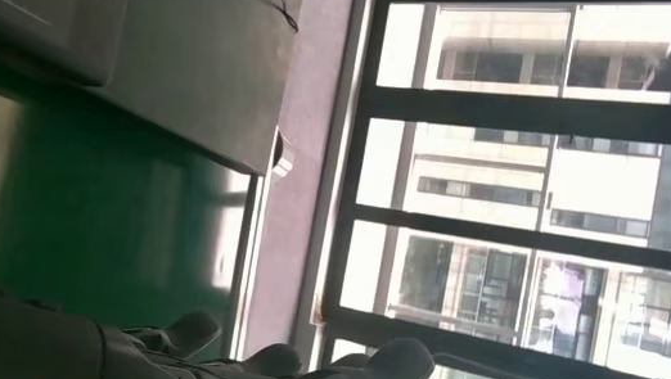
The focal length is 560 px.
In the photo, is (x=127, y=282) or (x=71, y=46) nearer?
(x=71, y=46)

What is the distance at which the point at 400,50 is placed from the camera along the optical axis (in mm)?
2674

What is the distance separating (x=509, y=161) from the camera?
2.464 m

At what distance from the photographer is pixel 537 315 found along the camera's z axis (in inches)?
90.37

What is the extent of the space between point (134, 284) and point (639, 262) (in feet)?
7.156

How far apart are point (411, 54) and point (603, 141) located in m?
0.907

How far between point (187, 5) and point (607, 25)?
2.397m

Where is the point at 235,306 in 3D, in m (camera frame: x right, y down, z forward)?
(-0.132, 0.154, 0.713)

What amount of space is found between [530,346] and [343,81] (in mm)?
1338

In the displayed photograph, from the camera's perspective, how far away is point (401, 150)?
2.629m

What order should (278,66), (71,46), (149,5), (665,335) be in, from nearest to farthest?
(71,46)
(149,5)
(278,66)
(665,335)

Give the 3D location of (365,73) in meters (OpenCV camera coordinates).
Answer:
(0.131, -0.534, 2.628)

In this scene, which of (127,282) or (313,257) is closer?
(127,282)

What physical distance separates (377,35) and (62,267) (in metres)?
2.382

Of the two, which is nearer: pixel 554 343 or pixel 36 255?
pixel 36 255

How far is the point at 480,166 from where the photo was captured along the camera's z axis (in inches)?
98.43

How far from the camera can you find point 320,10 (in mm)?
2216

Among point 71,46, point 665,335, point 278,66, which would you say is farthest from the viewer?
point 665,335

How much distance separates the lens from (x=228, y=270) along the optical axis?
2.224 feet

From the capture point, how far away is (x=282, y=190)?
215.4 cm

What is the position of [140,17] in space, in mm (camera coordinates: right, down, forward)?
(-154, -136, 429)

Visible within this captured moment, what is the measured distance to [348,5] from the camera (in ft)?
8.022

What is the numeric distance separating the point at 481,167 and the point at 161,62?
2.182m
